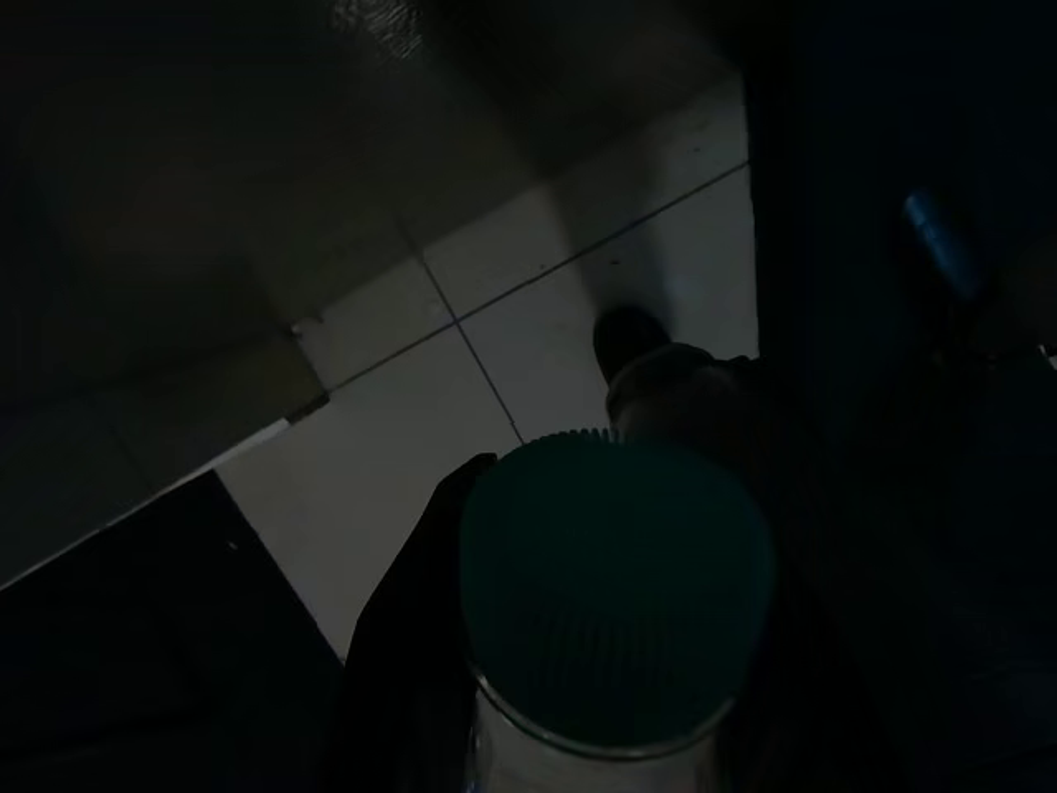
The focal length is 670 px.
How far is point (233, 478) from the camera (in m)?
0.675
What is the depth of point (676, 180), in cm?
58.3
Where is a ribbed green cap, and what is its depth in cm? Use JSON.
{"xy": [618, 562], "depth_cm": 6.8}
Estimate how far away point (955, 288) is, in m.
0.585
